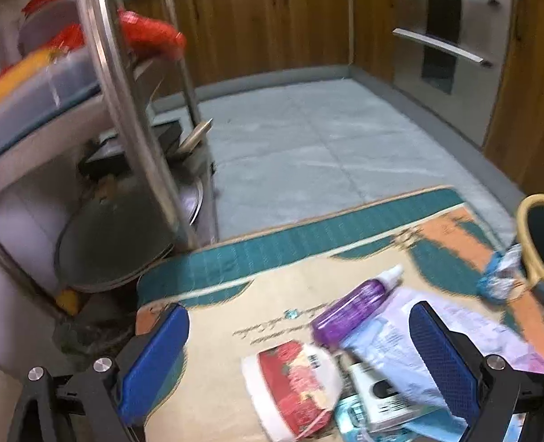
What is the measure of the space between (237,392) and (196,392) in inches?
1.70

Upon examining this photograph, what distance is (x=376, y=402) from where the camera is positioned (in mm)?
176

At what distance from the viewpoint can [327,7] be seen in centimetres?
115.2

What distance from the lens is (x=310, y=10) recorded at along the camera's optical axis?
116.1 cm

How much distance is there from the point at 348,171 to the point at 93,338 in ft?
2.626

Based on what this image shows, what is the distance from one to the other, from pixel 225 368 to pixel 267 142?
2.867ft

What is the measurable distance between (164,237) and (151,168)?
0.511ft

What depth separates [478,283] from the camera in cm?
25.9

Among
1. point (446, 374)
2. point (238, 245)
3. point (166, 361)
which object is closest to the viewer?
point (446, 374)

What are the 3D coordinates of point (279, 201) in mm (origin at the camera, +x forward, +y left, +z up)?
(761, -21, 53)

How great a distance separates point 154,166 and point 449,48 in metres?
0.893

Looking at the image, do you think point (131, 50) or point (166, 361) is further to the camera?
point (131, 50)

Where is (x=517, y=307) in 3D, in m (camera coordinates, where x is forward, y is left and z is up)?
(0.224, -0.300, -0.105)

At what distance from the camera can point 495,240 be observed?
0.297 metres

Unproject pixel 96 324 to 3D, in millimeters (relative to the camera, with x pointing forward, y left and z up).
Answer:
(425, 343, -193)

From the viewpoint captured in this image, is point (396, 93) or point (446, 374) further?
point (396, 93)

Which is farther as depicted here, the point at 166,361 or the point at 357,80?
the point at 357,80

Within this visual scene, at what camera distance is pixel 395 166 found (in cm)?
81.9

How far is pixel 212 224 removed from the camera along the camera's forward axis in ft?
1.955

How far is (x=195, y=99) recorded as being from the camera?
727 mm

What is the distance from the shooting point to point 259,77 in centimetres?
141.2

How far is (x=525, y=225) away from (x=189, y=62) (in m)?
1.552

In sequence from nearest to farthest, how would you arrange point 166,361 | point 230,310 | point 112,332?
point 166,361 → point 230,310 → point 112,332
